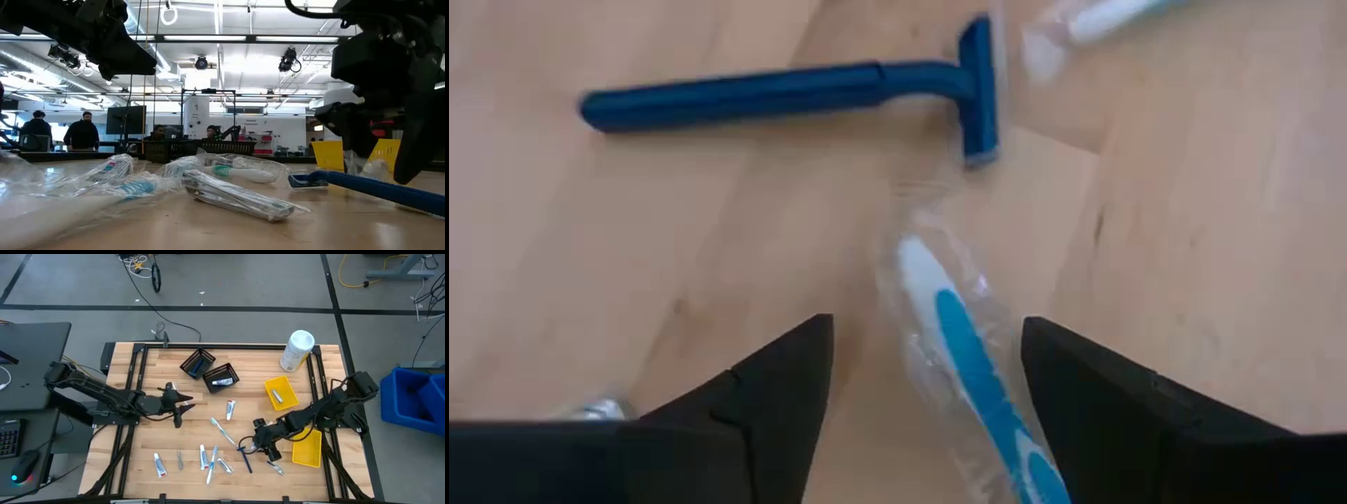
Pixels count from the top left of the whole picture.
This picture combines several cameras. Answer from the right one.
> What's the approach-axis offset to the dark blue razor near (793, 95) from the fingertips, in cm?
About 2.8 cm, forward only.
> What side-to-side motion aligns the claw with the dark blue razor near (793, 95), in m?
Approximately 0.036 m left.
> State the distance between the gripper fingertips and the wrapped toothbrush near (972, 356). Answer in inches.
0.4 in, roughly.
